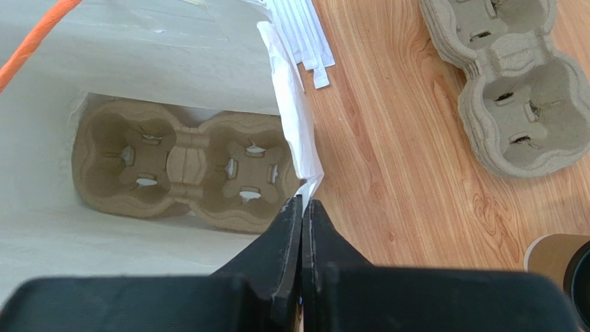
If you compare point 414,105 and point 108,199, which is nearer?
point 108,199

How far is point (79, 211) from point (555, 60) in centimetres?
45.5

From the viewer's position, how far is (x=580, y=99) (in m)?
0.330

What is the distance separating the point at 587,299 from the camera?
0.972 ft

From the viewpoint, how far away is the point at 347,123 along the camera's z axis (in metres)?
0.401

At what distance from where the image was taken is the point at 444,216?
398 millimetres

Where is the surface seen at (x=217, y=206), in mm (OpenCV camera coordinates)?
(-74, 39, 372)

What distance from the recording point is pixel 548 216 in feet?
1.296

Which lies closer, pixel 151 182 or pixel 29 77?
pixel 29 77

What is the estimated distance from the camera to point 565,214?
39.5 cm

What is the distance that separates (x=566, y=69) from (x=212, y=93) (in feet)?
1.000

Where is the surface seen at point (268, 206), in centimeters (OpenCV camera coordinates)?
(-2.5, 3.9, 37.8)

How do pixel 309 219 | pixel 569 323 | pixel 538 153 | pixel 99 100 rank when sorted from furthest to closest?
pixel 99 100 → pixel 538 153 → pixel 309 219 → pixel 569 323

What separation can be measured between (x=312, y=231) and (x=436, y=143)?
327 millimetres

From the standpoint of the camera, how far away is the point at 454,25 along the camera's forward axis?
0.336m

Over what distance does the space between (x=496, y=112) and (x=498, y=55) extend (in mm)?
64

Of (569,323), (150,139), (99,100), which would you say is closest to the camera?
(569,323)

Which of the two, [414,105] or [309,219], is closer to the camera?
[309,219]

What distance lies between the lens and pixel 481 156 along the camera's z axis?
0.344 metres

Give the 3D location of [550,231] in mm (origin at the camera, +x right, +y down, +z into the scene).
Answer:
(266, 68, 395)

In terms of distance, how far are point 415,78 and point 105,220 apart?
1.101 ft

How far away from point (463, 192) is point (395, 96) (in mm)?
123

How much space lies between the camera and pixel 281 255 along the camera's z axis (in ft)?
0.298
